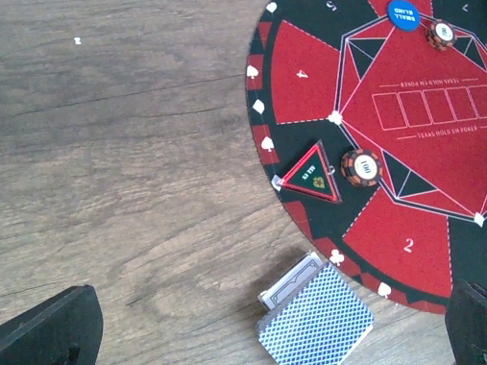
Seen in this image, does the gripper lie left or right of the dark chip at (x=360, y=168)? left
Quick check: is the gripper on the right side of the triangular marker at (x=310, y=174)? Yes or no? no
Quick check: if the gripper pushes 0.4 metres straight ahead, do the fingertips stop short of the dark chip at (x=360, y=168)? Yes or no? no
